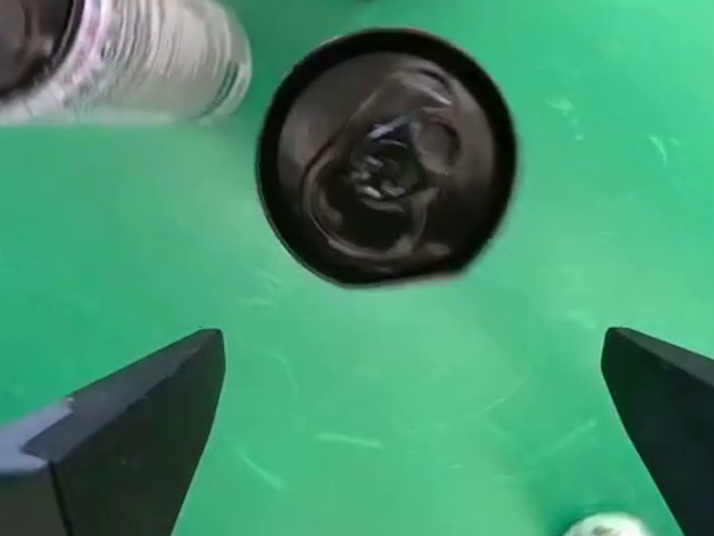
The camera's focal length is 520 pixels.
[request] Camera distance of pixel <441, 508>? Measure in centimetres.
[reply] Maybe 30.8 cm.
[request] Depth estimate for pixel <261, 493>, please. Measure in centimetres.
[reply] It's 30.3 cm away.
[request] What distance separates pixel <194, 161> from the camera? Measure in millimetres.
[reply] The camera is 257 mm from pixel <194, 161>.
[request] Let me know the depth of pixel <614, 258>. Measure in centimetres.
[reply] Looks like 26.8 cm.
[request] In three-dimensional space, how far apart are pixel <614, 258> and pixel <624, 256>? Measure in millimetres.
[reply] Straight line: 5 mm.
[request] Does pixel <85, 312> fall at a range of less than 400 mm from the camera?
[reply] yes
